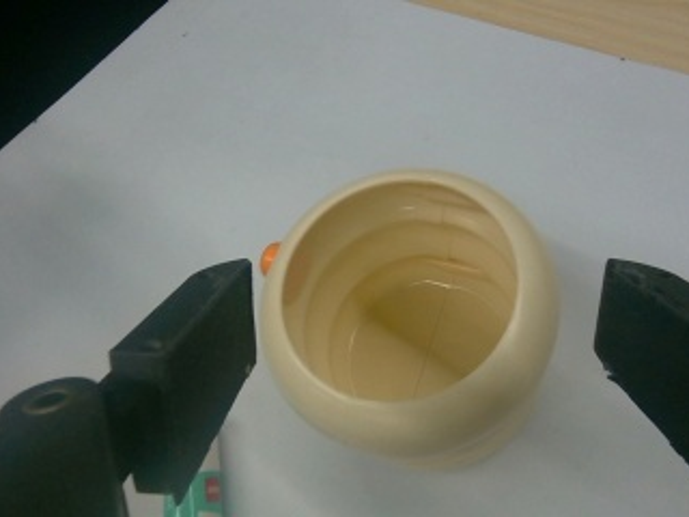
Operator: the surface at (403, 468) vs the surface at (470, 401), which is further away
Robot: the surface at (403, 468)
Operator: How far away from the viewer does the surface at (61, 46) sit?
Robot: 17.9 inches
Operator: Estimate how far from the lens the surface at (593, 151) is.
Robot: 10.2 inches
Operator: Taking depth into account, what's the distance between the surface at (593, 151) and the surface at (403, 468)?
Robot: 8.0 inches
Operator: How much distance lies between the surface at (479, 466) and the surface at (470, 401), point to point?
Robot: 3.8 inches
